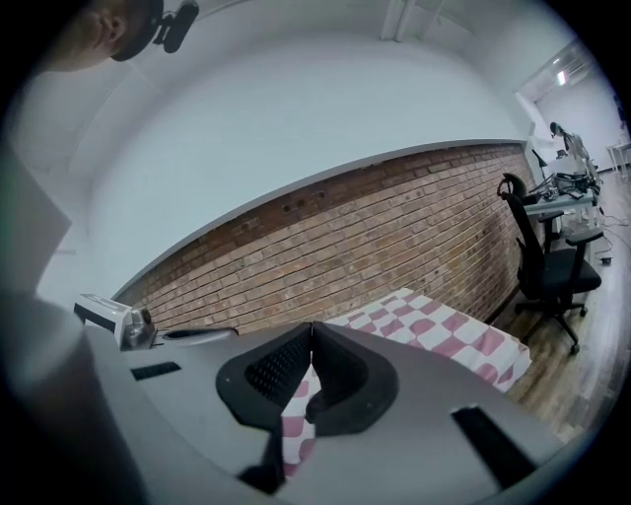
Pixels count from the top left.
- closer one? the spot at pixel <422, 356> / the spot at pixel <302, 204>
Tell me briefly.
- The spot at pixel <422, 356> is closer to the camera.
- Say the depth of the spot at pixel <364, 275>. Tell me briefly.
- Its depth is about 72.9 centimeters.
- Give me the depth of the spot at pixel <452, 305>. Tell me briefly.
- It's 71.9 centimeters away.
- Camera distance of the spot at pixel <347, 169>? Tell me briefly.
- Roughly 65.5 centimeters from the viewpoint.
